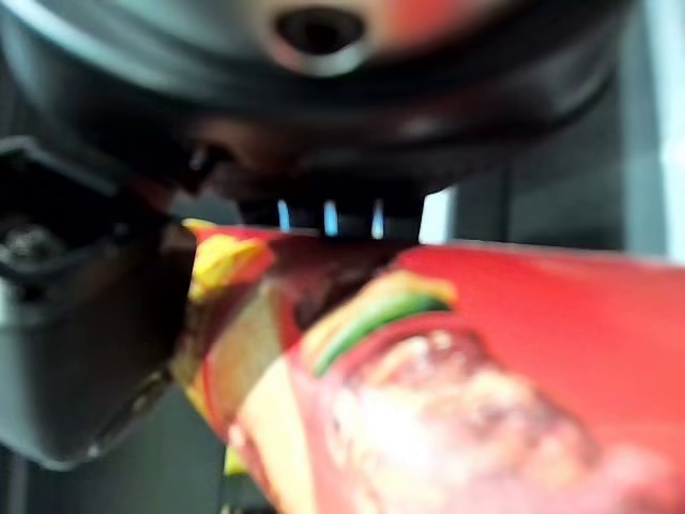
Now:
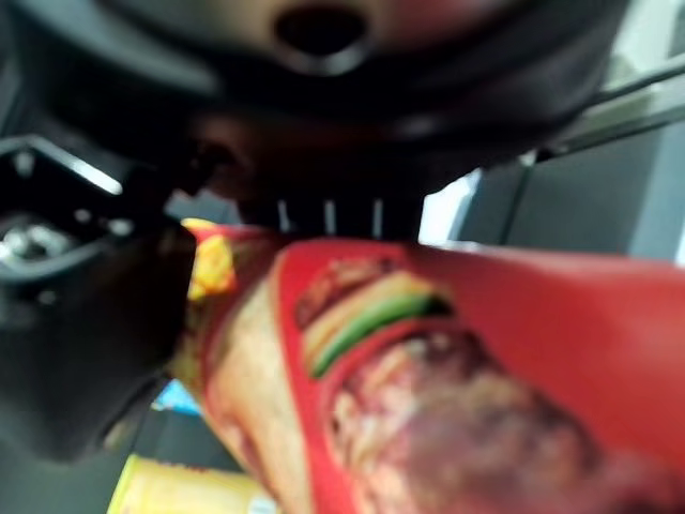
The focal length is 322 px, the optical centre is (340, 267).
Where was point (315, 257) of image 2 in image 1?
moved
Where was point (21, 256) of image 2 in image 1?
moved
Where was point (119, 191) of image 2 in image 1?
moved
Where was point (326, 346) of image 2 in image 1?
moved
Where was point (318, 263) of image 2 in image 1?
moved
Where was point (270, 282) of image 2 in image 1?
moved
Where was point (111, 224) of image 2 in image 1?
moved
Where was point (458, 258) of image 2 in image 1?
on the gripper
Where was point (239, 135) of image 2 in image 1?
on the gripper
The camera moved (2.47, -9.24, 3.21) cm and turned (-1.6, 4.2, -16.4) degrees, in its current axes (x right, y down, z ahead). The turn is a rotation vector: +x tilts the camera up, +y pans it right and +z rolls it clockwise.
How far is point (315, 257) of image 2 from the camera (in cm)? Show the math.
In image 1: it moved, so can't triangulate
Estimated depth ≈ 7.2 cm
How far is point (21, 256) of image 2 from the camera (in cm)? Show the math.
In image 1: it moved, so can't triangulate
Estimated depth ≈ 7.2 cm
